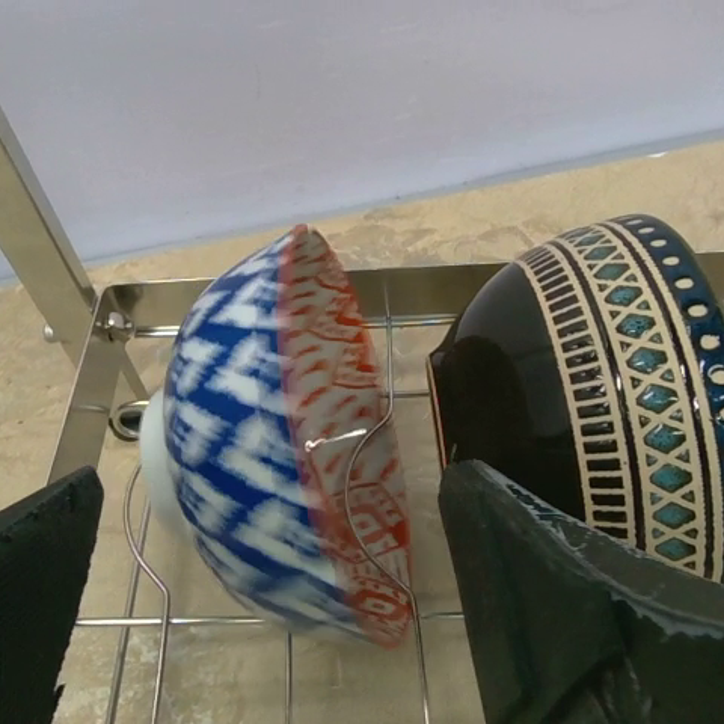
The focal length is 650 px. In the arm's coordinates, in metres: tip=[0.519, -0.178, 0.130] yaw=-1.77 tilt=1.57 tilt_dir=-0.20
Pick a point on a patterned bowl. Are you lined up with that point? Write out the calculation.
Patterned bowl: at (585, 373)
Where the gripper would land, going straight down: (283, 477)
Gap right in the image ≈ 0.067 m
Gap up in the image ≈ 0.008 m
Image right, in the arm's axes = (cos(yaw), sin(yaw)) = (cos(-1.77), sin(-1.77)) = (-0.198, -0.980)
Image up, in the arm's axes = (-sin(yaw), cos(yaw)) = (0.980, -0.198)
Move = gap right × image right + gap up × image up = 0.067 × (-0.198, -0.980) + 0.008 × (0.980, -0.198) = (-0.005, -0.067) m
Target = tip + move = (0.519, -0.178) + (-0.005, -0.067) = (0.514, -0.245) m
Distance to move = √((-0.005)² + (-0.067)²) = 0.067 m
Lined up (within 0.02 m)? 0.067 ≥ 0.02, so no
